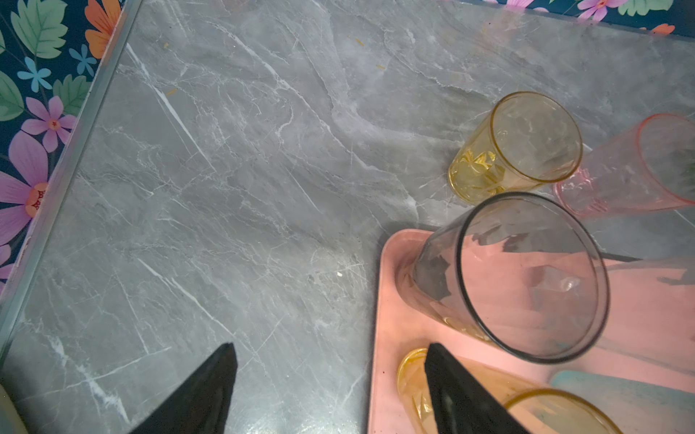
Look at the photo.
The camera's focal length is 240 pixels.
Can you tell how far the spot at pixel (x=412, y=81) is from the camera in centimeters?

32.9

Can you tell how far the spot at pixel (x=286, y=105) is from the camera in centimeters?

30.6

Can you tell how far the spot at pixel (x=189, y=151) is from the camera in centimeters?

28.3

